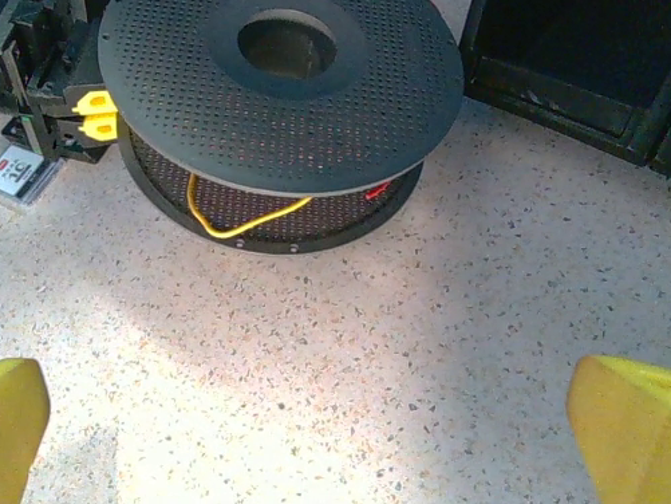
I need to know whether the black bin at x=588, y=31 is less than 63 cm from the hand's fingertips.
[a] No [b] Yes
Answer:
[b]
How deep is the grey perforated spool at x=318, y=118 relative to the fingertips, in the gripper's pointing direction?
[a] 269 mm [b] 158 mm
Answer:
[b]
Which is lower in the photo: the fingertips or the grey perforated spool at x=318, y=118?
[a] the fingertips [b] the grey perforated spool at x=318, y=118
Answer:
[a]
